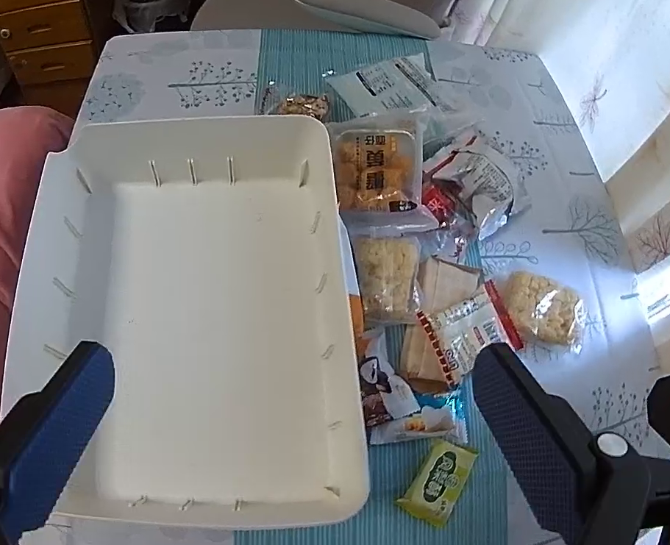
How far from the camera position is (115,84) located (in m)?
0.472

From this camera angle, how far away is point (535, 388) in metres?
0.094

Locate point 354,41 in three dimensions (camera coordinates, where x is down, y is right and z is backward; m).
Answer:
(-0.307, 0.032, -0.551)

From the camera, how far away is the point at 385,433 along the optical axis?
346mm

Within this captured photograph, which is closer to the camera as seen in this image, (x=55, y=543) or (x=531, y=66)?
(x=55, y=543)

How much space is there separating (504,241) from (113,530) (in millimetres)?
455

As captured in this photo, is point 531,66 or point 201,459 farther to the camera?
point 531,66

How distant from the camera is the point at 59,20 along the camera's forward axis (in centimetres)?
97.5

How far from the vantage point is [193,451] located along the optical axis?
1.076 feet

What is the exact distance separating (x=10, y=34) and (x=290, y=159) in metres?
1.228

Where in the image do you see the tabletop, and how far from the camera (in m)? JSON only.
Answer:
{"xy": [174, 77], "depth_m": 0.486}

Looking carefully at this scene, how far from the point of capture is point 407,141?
398 millimetres

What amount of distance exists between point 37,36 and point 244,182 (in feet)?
3.768

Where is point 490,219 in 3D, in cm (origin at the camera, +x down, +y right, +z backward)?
(-4.9, 15.2, -42.3)

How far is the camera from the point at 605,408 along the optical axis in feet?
1.279

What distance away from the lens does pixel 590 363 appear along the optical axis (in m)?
0.408

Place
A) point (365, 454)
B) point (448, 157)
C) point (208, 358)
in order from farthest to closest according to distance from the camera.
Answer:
point (448, 157), point (208, 358), point (365, 454)

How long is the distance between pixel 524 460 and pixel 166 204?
39.7cm
